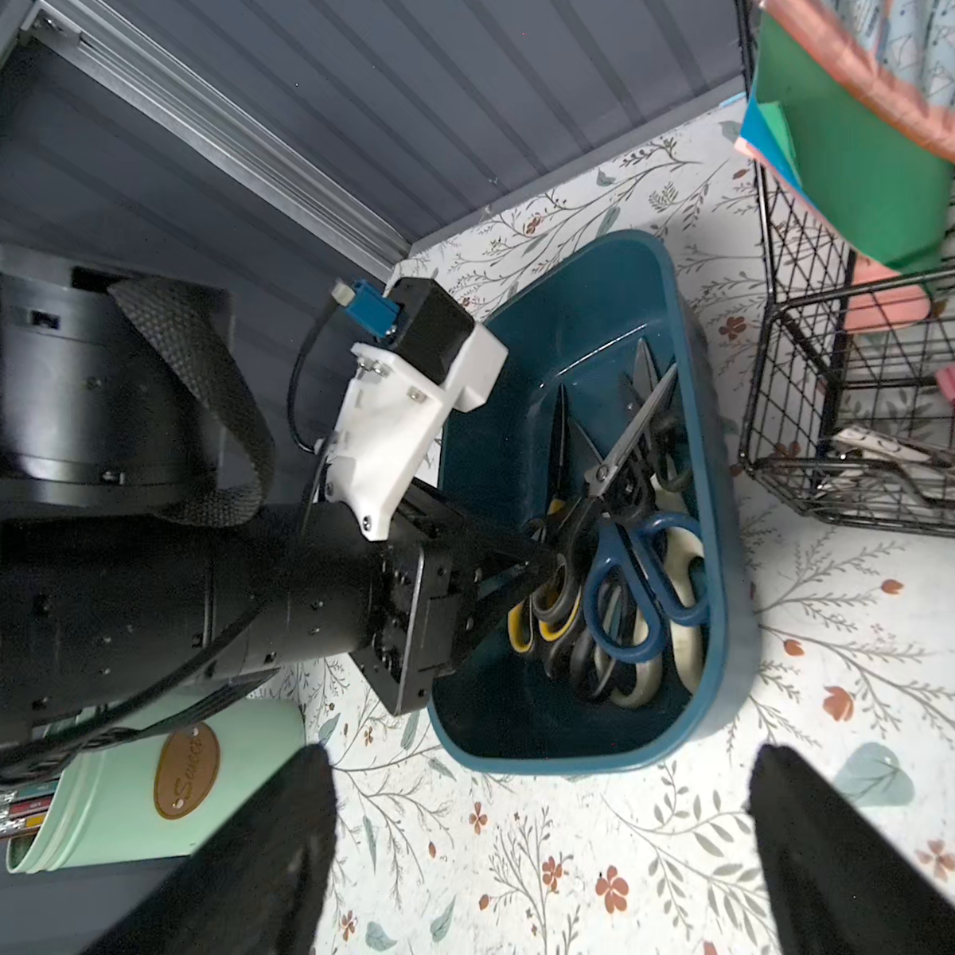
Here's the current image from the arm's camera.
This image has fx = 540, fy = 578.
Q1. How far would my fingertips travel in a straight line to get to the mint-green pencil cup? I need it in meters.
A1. 0.406 m

